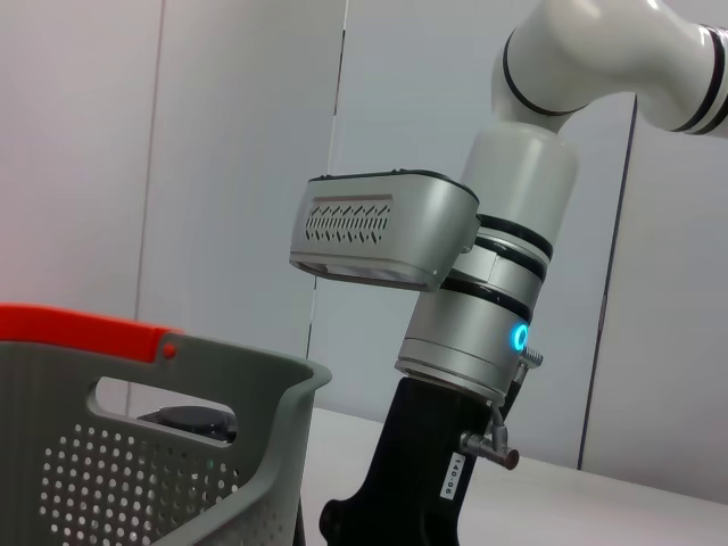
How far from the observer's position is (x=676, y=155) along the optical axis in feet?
2.667

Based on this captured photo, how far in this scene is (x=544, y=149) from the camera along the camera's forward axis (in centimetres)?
39.2

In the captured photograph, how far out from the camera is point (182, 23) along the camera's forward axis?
63.8 centimetres

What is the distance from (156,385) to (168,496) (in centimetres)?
6.9

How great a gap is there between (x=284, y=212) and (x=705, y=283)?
0.502m

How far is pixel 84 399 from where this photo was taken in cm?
45.5

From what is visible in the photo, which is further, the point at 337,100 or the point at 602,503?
the point at 337,100

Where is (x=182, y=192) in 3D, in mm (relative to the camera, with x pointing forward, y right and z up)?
(671, -167, 82)

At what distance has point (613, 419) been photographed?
0.836 metres

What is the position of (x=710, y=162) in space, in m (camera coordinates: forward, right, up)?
(0.801, 0.405, 0.132)

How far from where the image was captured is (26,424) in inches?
18.00

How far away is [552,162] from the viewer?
39.2cm

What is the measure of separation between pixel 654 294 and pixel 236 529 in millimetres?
677

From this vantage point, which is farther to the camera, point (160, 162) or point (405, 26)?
point (405, 26)

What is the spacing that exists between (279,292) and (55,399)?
1.442ft

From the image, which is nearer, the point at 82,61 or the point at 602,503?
the point at 82,61

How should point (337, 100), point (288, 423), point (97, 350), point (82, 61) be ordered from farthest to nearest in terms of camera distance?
point (337, 100) → point (82, 61) → point (97, 350) → point (288, 423)

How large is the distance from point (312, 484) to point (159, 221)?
29.4cm

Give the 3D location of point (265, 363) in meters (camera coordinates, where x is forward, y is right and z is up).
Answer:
(0.409, -0.053, -0.051)

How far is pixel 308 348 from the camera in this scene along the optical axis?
97.8cm

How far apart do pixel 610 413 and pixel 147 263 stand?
0.563 meters

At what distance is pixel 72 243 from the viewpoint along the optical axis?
54.9cm

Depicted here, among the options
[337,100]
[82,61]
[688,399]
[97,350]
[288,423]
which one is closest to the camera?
[288,423]
